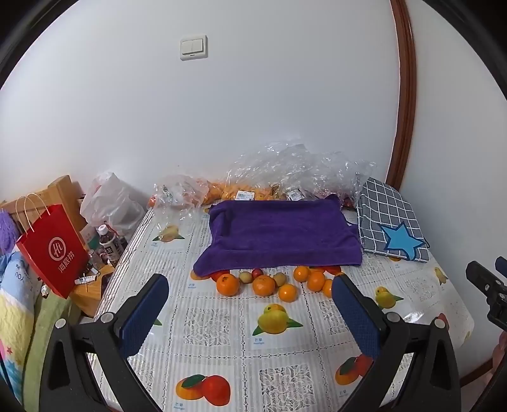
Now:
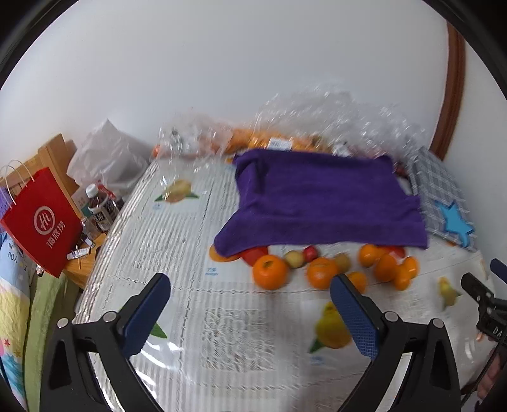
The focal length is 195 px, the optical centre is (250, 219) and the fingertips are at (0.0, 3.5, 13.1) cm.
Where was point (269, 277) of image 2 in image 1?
[225, 287]
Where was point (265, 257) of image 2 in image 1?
[223, 275]
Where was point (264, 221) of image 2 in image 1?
[226, 253]
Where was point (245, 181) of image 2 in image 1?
[215, 226]
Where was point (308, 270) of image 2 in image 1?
[253, 283]
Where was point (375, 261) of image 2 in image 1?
[307, 278]
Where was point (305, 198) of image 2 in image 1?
[260, 236]
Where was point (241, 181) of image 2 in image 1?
[213, 226]
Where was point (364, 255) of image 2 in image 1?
[298, 273]
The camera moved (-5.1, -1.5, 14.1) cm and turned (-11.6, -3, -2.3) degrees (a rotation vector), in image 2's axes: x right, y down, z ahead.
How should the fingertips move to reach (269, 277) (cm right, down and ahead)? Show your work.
In image 1: (225, 287)
Lens distortion: small
With the camera's turn undone = (225, 287) rotated by (11.6, 3, 2.3) degrees = (234, 244)
Parallax in x = 234 - 269 = -35 px
Pixels from centre = 234 - 250 = -16 px
Depth = (focal length * move right - pixels from centre * move ahead) / parallax = (195 * (-5.1) - (-16) * 14.1) / (-35) = (-994.5 - (-225.6)) / (-35) = -768.9 / (-35) = 22.0 cm
Right of the camera ~ 2.2 cm
Down from the camera ~ 6.8 cm
Offset = (right, down, depth) - fingertips = (2.2, 6.8, 22.0) - (0.0, 3.5, 13.1) = (2.2, 3.3, 8.9) cm
Between the fingers? no
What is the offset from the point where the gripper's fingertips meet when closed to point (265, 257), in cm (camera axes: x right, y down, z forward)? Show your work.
In image 1: (223, 275)
Lens distortion: too large to triangulate
Depth ~ 22.7 cm
Right of the camera = (x - centre x) * depth / focal length = (265 - 250) * 22.7 / 195 = 1.7 cm
Down from the camera = (y - centre y) * depth / focal length = (257 - 219) * 22.7 / 195 = 4.4 cm
Offset = (right, down, depth) - fingertips = (1.7, 4.4, 22.7) - (0.0, 3.5, 13.1) = (1.7, 0.9, 9.6) cm
Between the fingers? no
